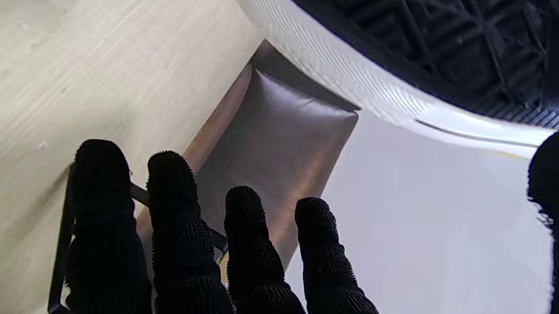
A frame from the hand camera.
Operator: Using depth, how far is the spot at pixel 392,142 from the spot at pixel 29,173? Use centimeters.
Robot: approx 46.6 cm
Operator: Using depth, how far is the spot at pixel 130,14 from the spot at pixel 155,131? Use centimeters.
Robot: approx 16.2 cm
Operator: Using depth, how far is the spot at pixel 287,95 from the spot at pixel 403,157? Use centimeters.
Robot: approx 21.0 cm
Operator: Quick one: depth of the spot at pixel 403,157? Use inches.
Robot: The camera is 19.9 in from the spot at pixel 403,157.
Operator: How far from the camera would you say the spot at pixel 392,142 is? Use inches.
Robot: About 20.2 in from the camera.
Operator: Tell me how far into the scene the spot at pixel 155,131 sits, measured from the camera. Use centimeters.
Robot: About 38.1 cm from the camera.
